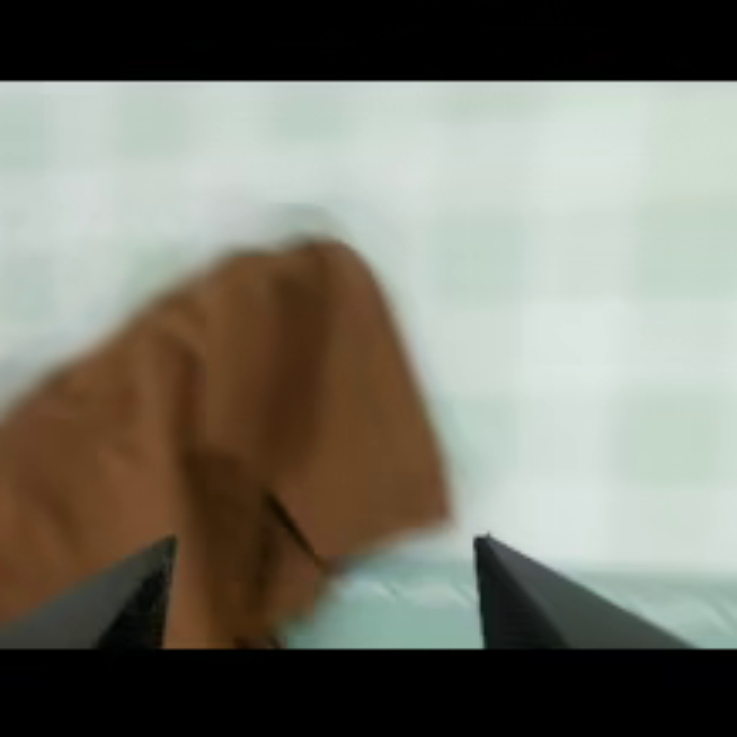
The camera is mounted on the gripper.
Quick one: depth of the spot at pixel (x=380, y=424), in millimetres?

Looks like 343 millimetres.

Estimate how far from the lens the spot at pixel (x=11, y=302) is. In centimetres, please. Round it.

Roughly 40 centimetres from the viewpoint.

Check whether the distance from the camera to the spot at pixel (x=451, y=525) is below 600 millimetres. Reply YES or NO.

YES

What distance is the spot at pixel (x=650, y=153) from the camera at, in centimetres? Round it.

31 centimetres.

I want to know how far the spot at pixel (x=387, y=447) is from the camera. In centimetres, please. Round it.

About 34 centimetres.

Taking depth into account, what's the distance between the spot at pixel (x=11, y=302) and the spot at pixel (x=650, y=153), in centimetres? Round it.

Best guess: 31 centimetres.

